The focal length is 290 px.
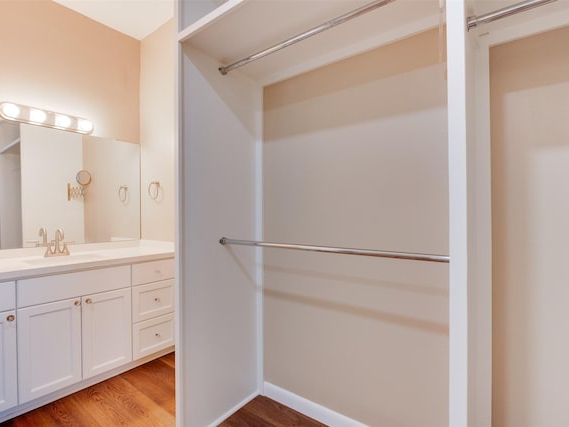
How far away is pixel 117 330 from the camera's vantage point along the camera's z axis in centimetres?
196

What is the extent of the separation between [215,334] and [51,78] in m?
2.32

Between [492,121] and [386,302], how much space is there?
0.86 m

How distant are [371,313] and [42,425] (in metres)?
1.86

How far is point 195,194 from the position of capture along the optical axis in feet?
4.59

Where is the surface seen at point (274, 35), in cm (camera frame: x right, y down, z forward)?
(-5, -82, 135)

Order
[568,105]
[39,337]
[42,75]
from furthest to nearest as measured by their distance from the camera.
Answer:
[42,75] > [39,337] > [568,105]

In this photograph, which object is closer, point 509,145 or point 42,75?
point 509,145

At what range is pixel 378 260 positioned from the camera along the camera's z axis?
4.53ft

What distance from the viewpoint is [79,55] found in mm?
2335

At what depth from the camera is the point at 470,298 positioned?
0.82m

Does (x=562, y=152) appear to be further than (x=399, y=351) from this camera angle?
No

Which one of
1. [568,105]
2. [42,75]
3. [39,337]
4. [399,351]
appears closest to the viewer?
[568,105]

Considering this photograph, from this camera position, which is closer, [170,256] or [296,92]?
[296,92]

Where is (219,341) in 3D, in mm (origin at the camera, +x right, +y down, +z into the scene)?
(-344, 674, 1518)

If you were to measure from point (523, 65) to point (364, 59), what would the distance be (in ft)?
2.02

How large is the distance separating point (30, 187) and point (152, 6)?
1684mm

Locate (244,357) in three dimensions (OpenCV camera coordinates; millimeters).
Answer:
(-235, 839, 1685)

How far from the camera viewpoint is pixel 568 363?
3.43ft

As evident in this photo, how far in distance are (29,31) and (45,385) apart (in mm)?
2424

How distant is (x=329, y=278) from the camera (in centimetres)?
153

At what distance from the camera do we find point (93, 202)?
2394 mm

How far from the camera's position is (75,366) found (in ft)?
5.74
